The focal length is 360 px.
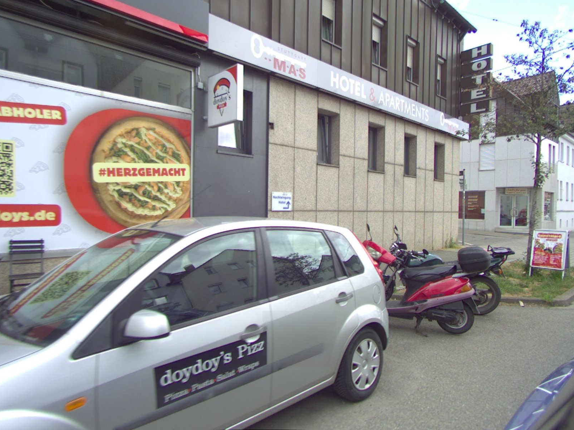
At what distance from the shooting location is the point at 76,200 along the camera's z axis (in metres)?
5.15

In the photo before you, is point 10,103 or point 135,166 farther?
point 135,166

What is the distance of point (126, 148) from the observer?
5650 millimetres

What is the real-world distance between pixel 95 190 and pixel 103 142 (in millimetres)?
749

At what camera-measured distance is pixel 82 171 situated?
17.0ft

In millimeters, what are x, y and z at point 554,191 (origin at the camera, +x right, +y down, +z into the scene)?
(18468, -1549, 26061)

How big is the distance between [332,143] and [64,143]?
20.9ft

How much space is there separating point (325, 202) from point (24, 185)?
627 centimetres

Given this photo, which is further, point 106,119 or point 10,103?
point 106,119

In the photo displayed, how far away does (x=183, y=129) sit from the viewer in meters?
6.33

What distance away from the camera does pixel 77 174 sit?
5.15 meters

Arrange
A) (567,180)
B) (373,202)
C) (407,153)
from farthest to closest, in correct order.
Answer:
(567,180) > (407,153) > (373,202)

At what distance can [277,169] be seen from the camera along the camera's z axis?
25.6 ft

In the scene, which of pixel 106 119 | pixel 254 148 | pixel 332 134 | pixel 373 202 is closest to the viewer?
pixel 106 119

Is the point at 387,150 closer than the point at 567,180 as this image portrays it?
Yes

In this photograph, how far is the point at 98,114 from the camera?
533 cm

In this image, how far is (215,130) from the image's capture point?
6.74 m

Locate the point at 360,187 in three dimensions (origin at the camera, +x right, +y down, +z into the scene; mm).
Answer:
(2005, -726, 9990)

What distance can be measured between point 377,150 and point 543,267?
195 inches

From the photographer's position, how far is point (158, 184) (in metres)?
6.01

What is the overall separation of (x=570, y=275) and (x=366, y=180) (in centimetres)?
493

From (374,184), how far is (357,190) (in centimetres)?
80

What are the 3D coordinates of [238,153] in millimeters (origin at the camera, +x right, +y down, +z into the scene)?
(-994, -1190, 7147)
